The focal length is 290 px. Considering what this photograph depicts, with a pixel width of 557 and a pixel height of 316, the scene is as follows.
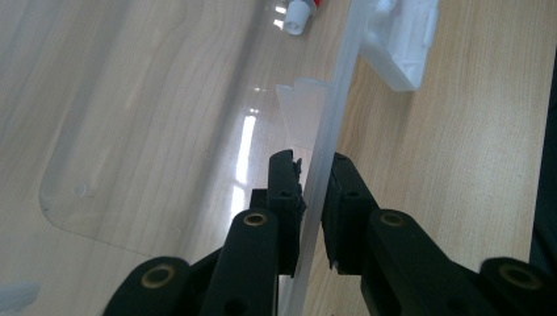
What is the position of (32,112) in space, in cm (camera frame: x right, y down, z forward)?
(-18.1, -3.3, 20.7)

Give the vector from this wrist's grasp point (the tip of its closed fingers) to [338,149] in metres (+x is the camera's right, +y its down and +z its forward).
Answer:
(0.029, -0.013, 0.069)

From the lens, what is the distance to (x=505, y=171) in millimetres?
171

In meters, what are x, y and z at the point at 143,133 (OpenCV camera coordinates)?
(-0.094, -0.017, 0.198)

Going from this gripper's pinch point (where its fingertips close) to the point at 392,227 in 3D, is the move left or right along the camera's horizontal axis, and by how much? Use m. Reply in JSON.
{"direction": "right", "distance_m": 0.018}

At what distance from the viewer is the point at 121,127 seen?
0.20 metres

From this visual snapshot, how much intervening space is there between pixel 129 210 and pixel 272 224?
155 mm

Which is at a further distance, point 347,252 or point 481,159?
point 481,159

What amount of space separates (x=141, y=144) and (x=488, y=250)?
22.9cm

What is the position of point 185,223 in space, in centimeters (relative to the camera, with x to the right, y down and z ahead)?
(-6.0, 4.2, 18.5)

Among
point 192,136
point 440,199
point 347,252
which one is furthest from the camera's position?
point 192,136

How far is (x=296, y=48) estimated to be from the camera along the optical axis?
19.9 cm

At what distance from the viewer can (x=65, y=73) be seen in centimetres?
21.1

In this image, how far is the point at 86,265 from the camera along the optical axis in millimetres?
185

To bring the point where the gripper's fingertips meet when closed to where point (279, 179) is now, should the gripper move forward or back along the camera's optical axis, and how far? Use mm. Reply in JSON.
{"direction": "back", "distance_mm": 26}

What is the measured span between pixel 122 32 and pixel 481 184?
0.877 feet

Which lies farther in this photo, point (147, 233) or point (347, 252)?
point (147, 233)

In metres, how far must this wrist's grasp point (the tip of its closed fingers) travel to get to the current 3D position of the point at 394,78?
0.07

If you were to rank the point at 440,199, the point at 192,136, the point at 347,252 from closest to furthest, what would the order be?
1. the point at 347,252
2. the point at 440,199
3. the point at 192,136

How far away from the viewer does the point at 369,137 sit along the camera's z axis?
0.18 metres

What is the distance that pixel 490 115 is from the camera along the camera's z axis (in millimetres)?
178

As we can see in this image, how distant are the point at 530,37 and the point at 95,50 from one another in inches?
11.90

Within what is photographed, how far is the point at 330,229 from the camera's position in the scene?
0.09 m

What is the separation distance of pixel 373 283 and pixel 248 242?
33mm

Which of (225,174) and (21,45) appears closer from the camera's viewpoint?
(225,174)

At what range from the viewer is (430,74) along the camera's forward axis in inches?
7.30

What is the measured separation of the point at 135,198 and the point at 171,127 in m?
0.05
